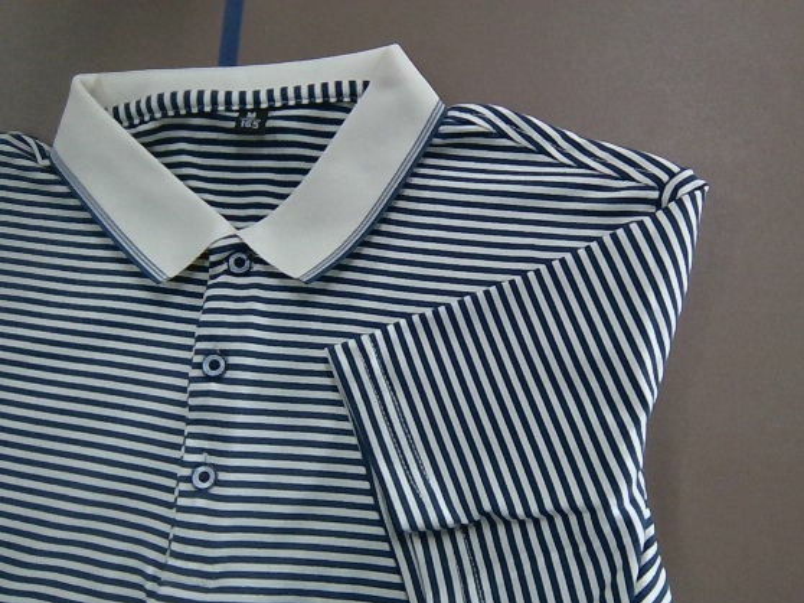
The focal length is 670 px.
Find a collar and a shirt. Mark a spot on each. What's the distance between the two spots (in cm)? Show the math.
Collar: pixel (152, 215), depth ~ 31.7 cm
Shirt: pixel (337, 323), depth ~ 30.7 cm
Offset in the image plane ~ 10.4 cm
Depth offset = 31.7 - 30.7 = 1.0 cm
Total distance = sqrt(offset in the image plane**2 + depth offset**2) = sqrt(10.4**2 + 1.0**2) = 10.4 cm
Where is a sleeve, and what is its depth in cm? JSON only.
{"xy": [500, 403], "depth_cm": 29.3}
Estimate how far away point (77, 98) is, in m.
0.320
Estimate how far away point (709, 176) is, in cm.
31.0
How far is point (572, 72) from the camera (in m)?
0.326
